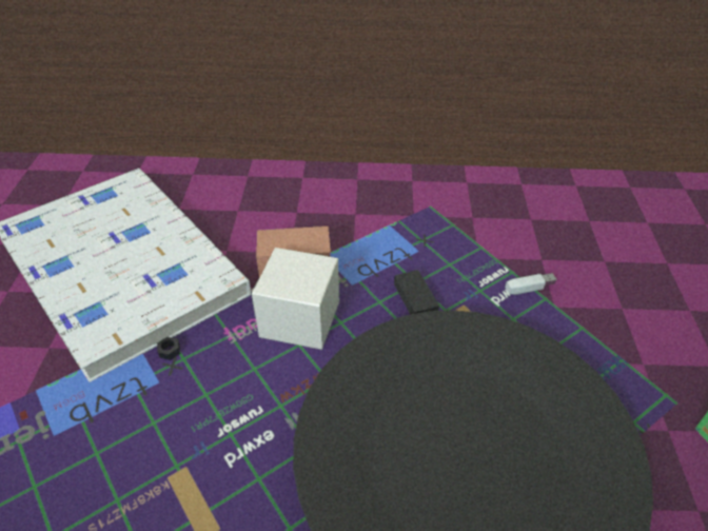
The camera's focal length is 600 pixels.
<question>what is distance between the block at [296, 297] and pixel [700, 340]
(in meters) A rough figure will do.</question>
<answer>0.34</answer>
<question>Which is farther out, the plate at [467, 434] or the book at [119, 270]?</question>
<answer>book</answer>
<question>Say how far the plug at [529, 283] is from pixel [507, 503]. (in meters) A rough figure will do.</question>
<answer>0.20</answer>
<question>Checking: how far is the block at [296, 297] from my camera right now? (in meters) A rough figure will do.</question>
<answer>0.45</answer>
<question>What is the distance between the camera and the plug at [529, 283]? (in meters) A rough figure will do.</question>
<answer>0.52</answer>
<question>What's the z-distance of pixel [200, 294] from the camera? (in meters) A rough figure will do.</question>
<answer>0.50</answer>
<question>How far is pixel [700, 340] from where the picture was taken? (in meters) A rough figure will do.</question>
<answer>0.49</answer>
<question>What is the depth value of pixel [25, 244]? (in meters) A rough figure will do.</question>
<answer>0.55</answer>
